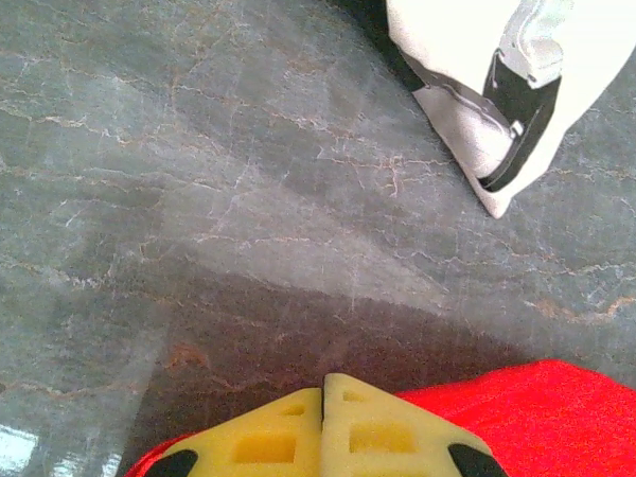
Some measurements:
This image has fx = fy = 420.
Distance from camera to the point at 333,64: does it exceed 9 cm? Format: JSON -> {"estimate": true}
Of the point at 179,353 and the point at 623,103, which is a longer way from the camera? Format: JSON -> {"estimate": "point at 623,103"}
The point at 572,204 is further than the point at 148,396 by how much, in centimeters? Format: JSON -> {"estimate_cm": 10.5}
